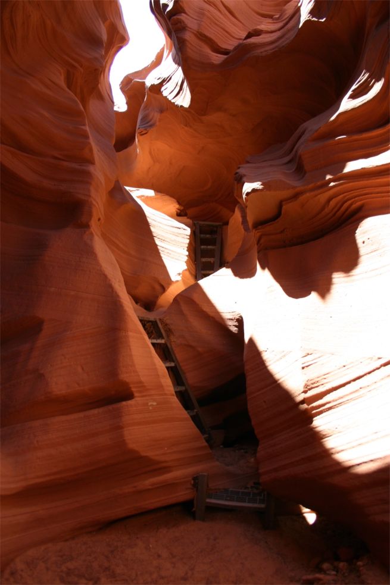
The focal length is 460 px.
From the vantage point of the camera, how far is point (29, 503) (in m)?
3.70

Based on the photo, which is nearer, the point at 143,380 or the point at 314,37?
the point at 143,380

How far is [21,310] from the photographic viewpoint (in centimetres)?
409

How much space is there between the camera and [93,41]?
4.97 m

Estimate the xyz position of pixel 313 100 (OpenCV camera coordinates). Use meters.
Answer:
(1.79, -2.90, 6.91)

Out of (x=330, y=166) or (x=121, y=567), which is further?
(x=330, y=166)

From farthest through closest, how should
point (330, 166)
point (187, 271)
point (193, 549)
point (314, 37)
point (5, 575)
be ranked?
point (187, 271) > point (314, 37) > point (330, 166) > point (193, 549) > point (5, 575)

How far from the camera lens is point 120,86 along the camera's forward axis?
30.2ft

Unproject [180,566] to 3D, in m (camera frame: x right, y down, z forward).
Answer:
(-0.12, 2.25, 3.76)

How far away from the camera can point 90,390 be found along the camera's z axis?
161 inches

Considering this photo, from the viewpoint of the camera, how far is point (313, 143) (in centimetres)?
516

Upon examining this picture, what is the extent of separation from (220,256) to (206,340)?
10.3 feet

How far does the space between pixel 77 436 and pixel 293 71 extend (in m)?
5.96

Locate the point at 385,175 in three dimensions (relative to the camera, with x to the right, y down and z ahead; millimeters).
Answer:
(1933, -1184, 4645)

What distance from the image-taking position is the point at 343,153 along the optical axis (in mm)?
4922

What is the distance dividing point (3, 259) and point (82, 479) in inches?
83.6

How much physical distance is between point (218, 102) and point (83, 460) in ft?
20.3

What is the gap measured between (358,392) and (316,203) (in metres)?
2.21

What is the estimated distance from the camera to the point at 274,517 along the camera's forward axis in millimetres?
4461

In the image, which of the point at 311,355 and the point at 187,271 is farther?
the point at 187,271

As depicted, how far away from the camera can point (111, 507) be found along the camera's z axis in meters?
4.16

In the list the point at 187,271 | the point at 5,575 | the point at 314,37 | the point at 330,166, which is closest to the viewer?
the point at 5,575

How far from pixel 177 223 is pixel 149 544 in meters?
4.96
